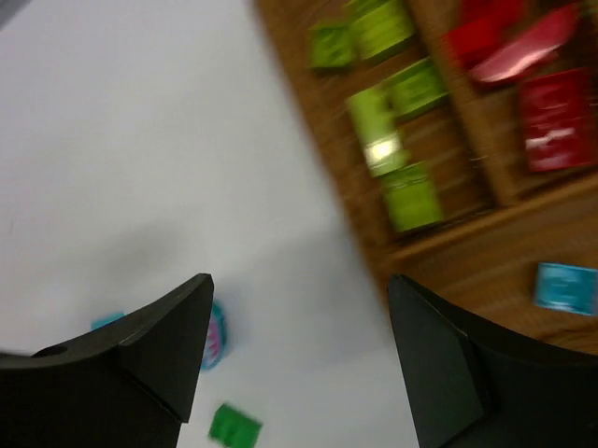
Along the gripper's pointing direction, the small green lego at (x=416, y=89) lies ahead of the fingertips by 17.6 centimeters.
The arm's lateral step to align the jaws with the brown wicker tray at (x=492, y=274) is 15.0 centimeters to the right.
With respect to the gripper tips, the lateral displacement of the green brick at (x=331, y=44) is 2.5 centimeters to the right.
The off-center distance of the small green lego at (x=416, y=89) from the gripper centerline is 8.7 centimeters to the right.
